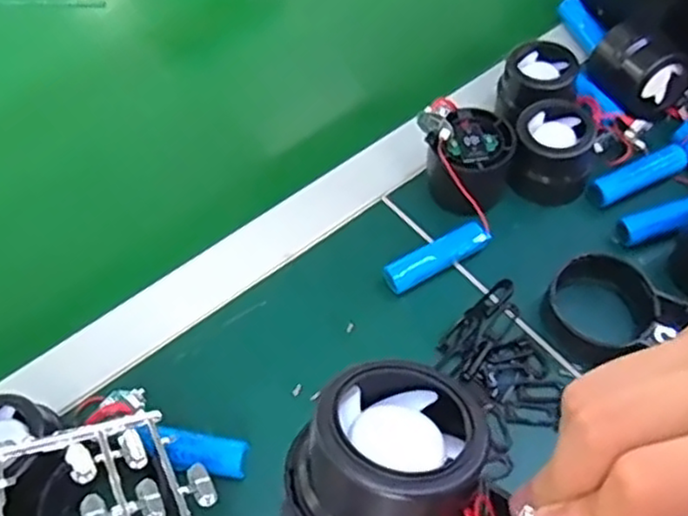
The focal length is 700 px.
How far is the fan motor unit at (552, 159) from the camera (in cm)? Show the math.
Opposite edges: (551, 98), (551, 206)
Real span ~ 7.0 cm
Span in pixels = 206 - 98 = 108 px
Depth = focal length * real span / span in pixels = 700 * 7.0 / 108 = 45.4 cm
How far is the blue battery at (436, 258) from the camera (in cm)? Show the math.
Opposite edges: (387, 284), (487, 231)
Real span ~ 7.1 cm
Span in pixels = sqrt((487 - 387)**2 + (284 - 231)**2) = 113 px
Depth = focal length * real span / span in pixels = 700 * 7.1 / 113 = 44.0 cm
